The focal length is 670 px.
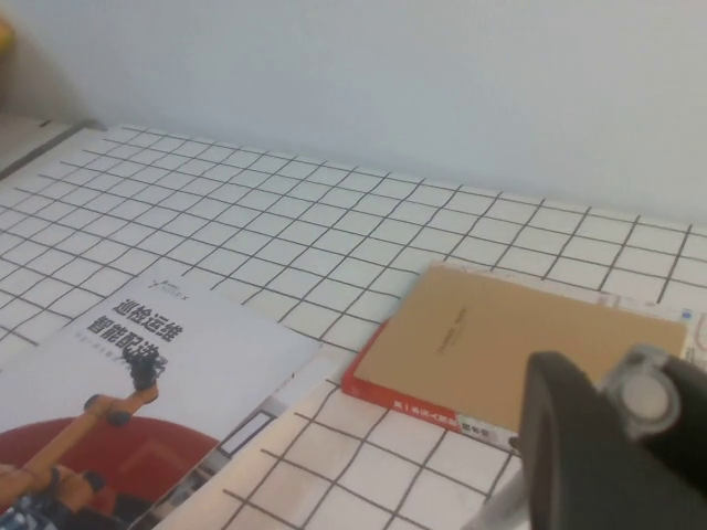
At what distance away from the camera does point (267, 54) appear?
804 millimetres

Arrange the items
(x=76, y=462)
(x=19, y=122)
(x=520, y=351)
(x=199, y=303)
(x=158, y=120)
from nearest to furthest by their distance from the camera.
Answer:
(x=76, y=462), (x=520, y=351), (x=199, y=303), (x=158, y=120), (x=19, y=122)

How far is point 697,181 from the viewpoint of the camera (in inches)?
24.28

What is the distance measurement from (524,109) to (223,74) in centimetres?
39.7

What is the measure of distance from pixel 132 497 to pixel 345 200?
42.9 cm

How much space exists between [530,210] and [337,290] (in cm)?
23.0

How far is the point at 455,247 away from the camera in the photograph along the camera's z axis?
2.173 feet

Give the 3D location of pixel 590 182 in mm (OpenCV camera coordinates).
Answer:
(248, -91, 679)

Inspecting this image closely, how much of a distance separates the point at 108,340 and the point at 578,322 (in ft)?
1.23

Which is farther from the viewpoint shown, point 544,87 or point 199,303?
point 544,87

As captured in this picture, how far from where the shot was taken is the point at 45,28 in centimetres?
100.4

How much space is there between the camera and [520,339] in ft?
1.70

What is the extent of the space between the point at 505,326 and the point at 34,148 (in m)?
0.81

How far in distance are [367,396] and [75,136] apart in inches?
28.95

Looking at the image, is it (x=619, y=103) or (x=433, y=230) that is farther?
(x=433, y=230)

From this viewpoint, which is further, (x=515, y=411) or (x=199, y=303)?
(x=199, y=303)

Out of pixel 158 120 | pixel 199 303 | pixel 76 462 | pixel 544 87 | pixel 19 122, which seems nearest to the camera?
pixel 76 462

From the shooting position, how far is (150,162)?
908 mm

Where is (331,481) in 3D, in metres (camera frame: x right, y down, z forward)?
(-0.009, 0.143, 0.458)

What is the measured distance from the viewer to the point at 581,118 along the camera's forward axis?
64.3cm

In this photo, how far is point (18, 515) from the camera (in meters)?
0.42

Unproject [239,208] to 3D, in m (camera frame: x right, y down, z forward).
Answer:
(-0.123, -0.075, 0.779)

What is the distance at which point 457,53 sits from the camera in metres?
0.67
